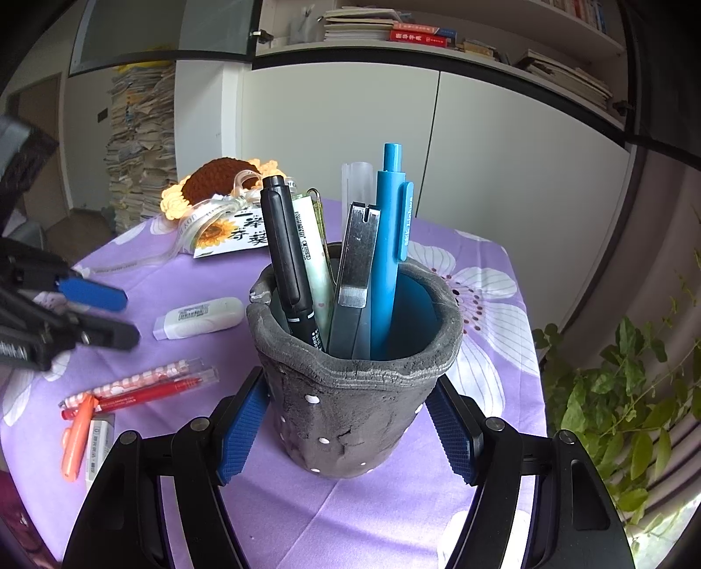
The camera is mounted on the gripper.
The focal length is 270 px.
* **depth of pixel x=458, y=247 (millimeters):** 361
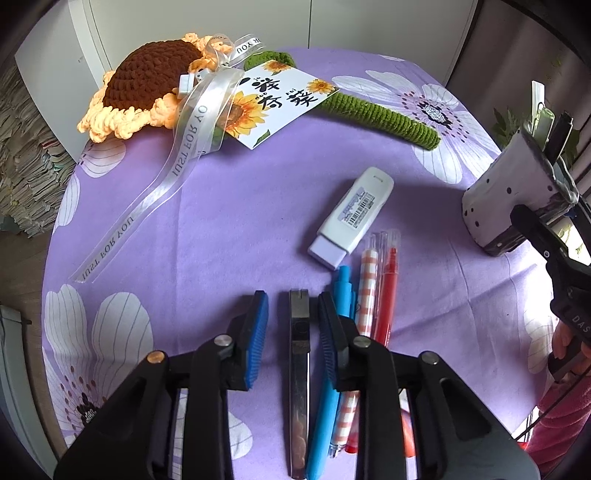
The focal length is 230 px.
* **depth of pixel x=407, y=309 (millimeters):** 124
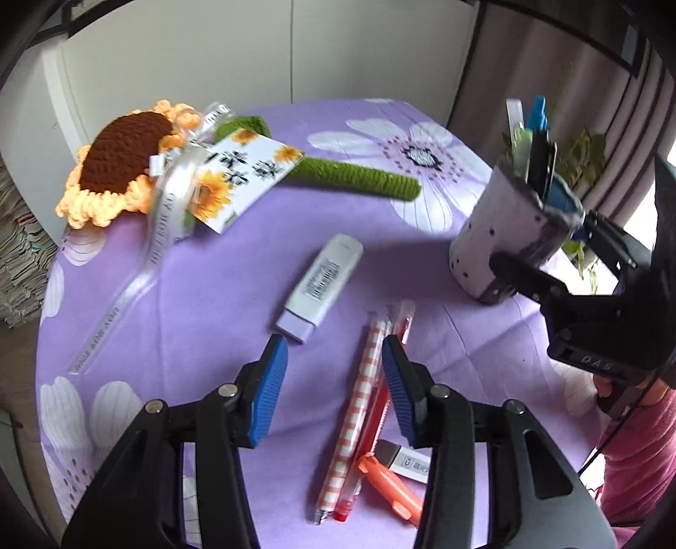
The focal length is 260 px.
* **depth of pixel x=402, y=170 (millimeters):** 263
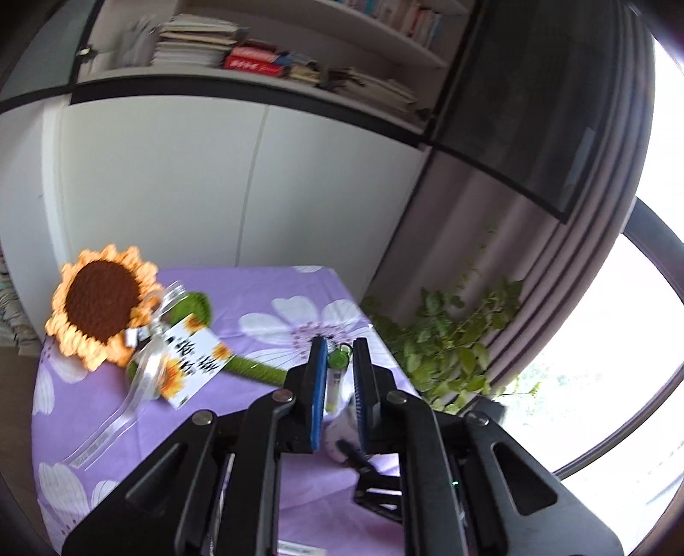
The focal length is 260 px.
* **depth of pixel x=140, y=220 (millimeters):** 489
